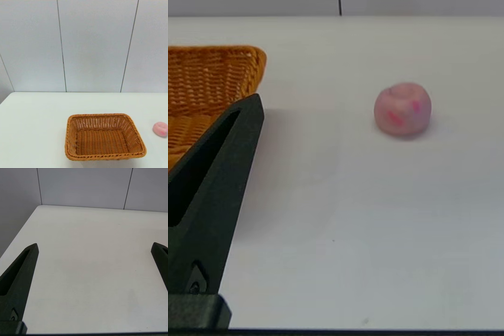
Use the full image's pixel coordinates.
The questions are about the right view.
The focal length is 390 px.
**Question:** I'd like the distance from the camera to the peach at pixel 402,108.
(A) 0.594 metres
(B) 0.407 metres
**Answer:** (B)

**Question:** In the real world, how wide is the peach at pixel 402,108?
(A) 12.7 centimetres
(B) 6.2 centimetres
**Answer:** (B)

